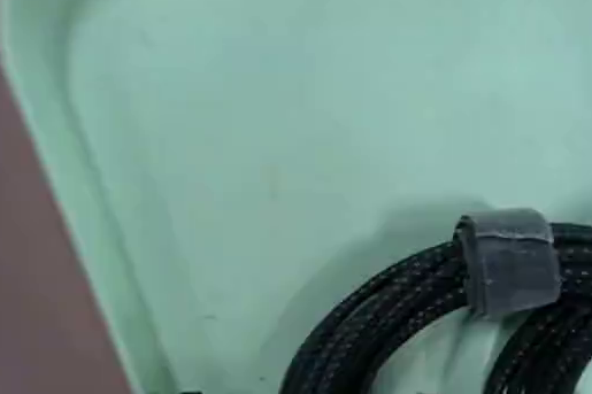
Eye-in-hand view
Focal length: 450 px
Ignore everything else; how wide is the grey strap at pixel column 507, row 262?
That'd be about 2.4 centimeters.
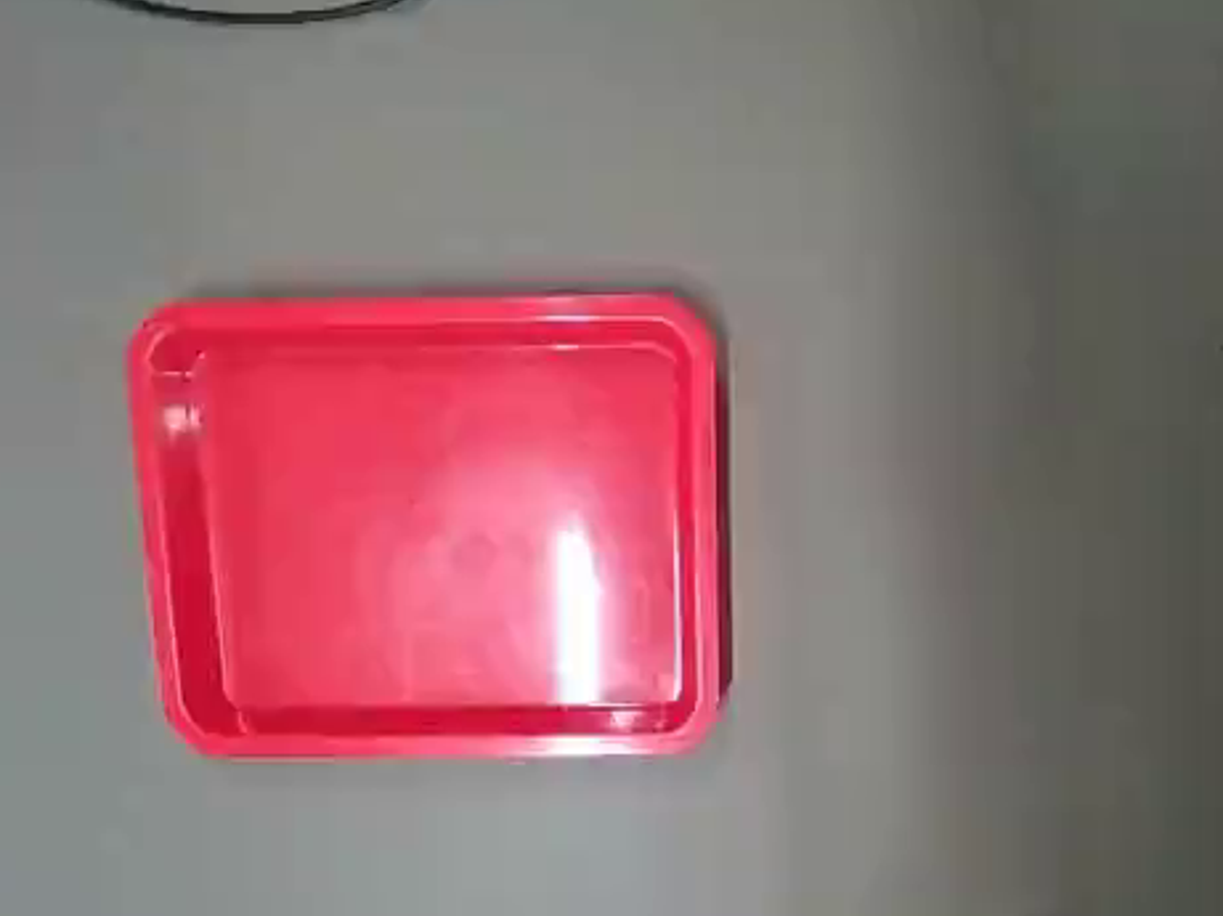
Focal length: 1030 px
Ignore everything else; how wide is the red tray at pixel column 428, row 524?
That'd be about 34.3 centimeters.
